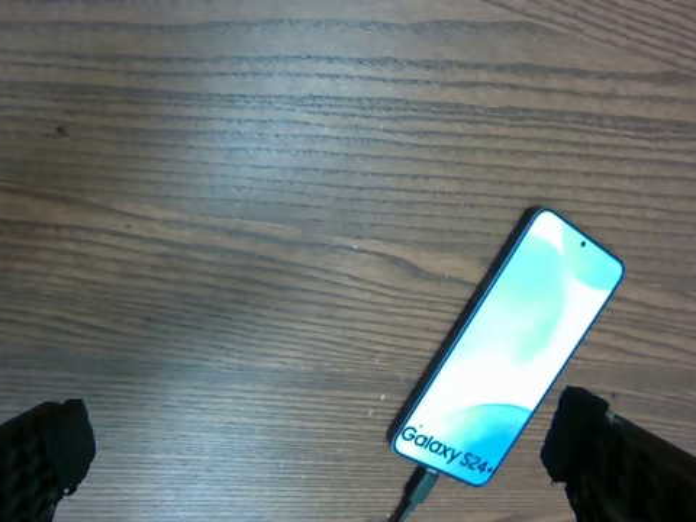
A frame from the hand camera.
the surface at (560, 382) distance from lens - 30.2 cm.
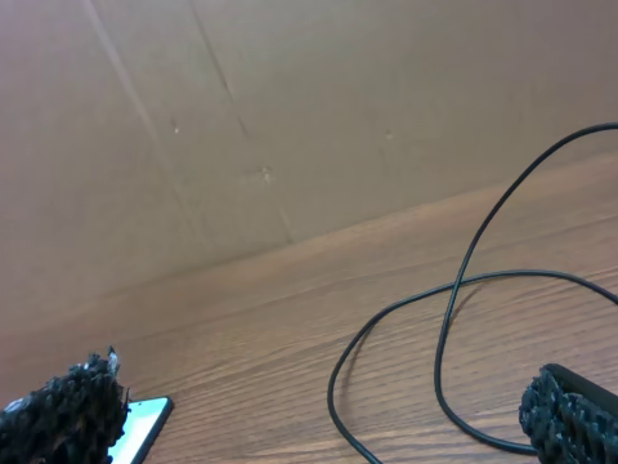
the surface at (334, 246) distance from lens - 59.7 cm.
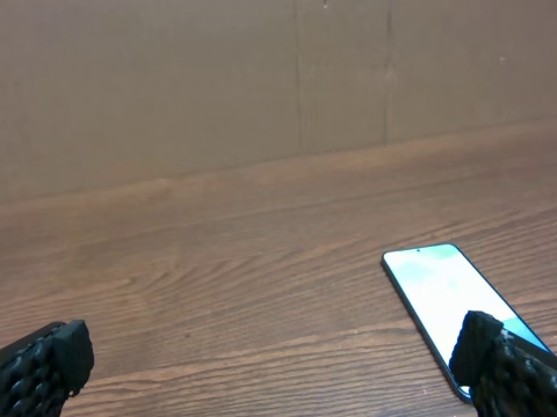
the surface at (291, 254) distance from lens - 40.3 cm.
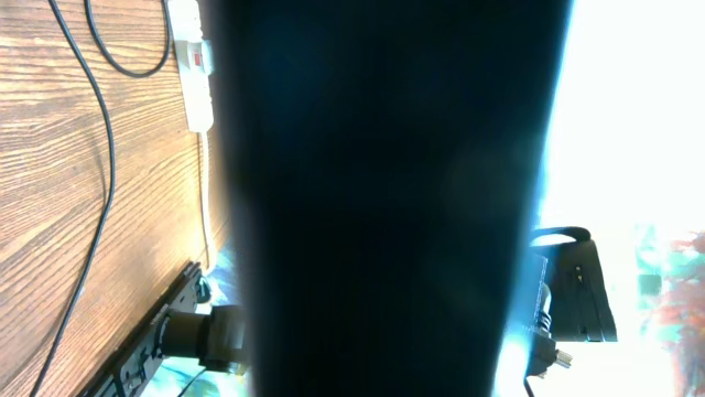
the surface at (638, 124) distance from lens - 113.1 cm.
